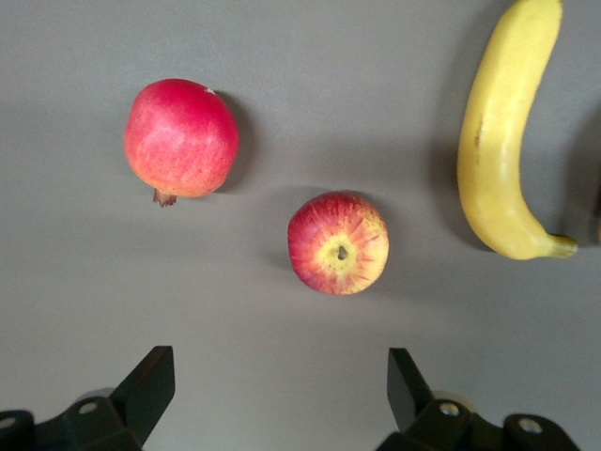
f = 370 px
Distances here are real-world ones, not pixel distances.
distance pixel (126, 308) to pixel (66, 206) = 10.6 centimeters
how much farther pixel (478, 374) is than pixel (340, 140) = 4.5 centimeters
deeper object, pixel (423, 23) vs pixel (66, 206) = pixel (66, 206)
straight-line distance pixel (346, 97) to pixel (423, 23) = 7.2 centimeters
